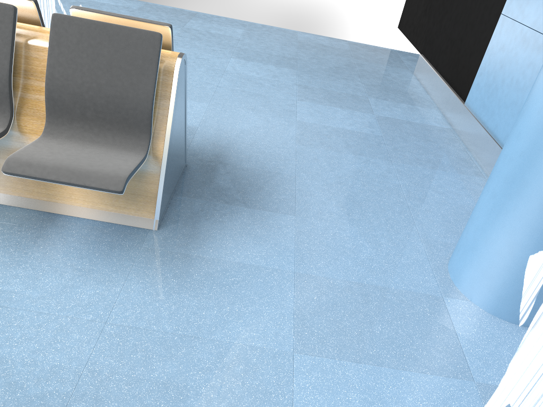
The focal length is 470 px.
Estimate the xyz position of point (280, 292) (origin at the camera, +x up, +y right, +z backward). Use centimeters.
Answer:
(-40, 4, -213)

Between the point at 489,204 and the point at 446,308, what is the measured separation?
531 millimetres

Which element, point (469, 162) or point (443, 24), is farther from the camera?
point (443, 24)

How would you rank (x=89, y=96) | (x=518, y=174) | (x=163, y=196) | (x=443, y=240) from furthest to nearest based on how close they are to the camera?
(x=443, y=240) → (x=163, y=196) → (x=89, y=96) → (x=518, y=174)

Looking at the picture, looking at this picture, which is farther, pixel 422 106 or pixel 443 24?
pixel 443 24

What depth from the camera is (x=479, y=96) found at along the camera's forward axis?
161 inches

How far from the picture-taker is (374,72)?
5672mm

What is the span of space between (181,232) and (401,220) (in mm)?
1327

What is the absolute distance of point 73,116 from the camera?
7.20ft

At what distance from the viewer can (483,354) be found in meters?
2.02

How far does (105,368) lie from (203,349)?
1.17ft

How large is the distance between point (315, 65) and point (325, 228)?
11.0ft

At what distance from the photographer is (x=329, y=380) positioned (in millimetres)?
1765

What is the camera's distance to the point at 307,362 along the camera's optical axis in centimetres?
182

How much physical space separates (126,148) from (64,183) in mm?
383

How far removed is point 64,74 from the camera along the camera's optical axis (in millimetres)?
2127

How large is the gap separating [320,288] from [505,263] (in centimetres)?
84

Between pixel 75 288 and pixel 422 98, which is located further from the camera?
pixel 422 98

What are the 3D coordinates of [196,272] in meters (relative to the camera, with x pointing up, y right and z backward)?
(-0.32, -0.34, -2.14)

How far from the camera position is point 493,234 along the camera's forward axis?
2.15 m

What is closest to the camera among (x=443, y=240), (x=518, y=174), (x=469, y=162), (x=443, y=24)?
(x=518, y=174)

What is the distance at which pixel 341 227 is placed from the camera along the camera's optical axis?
2674 mm

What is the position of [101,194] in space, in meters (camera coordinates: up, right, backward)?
(0.04, -0.84, -2.32)
